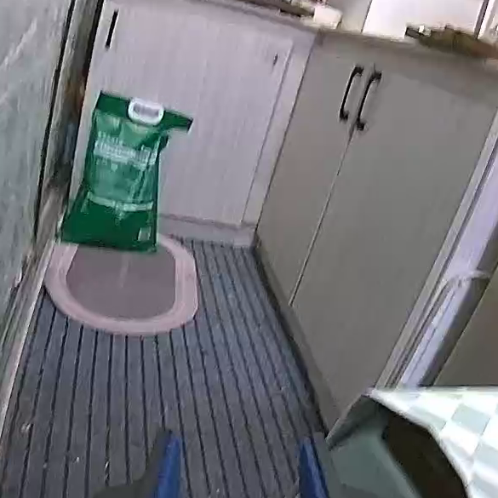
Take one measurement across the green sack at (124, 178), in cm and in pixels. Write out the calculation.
Physical size: about 41.4 cm
Endpoints: (106, 247), (146, 101)
Size in the image = sqrt((146 - 106)^2 + (247 - 101)^2) = 151 px
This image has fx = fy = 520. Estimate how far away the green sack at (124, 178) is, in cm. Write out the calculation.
Depth = focal length * physical size / size in the image = 520 * 41.4 / 151 = 142.6 cm
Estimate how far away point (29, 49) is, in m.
0.584
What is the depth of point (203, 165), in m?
1.473
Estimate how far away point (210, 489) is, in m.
0.815
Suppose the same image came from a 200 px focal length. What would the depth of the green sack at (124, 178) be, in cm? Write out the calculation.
Depth = focal length * physical size / size in the image = 200 * 41.4 / 151 = 54.8 cm
